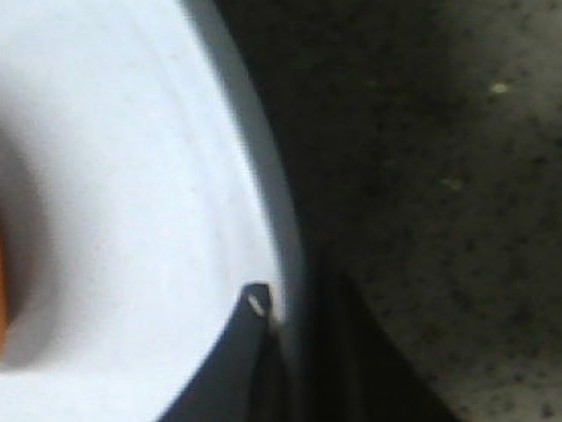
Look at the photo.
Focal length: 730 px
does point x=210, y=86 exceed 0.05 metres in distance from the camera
yes
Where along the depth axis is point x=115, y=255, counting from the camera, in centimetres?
14.9 centimetres
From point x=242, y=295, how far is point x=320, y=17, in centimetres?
6.7 centimetres
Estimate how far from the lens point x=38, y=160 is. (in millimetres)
156 millimetres
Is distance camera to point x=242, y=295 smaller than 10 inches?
yes
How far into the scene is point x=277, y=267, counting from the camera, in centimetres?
10.0 centimetres
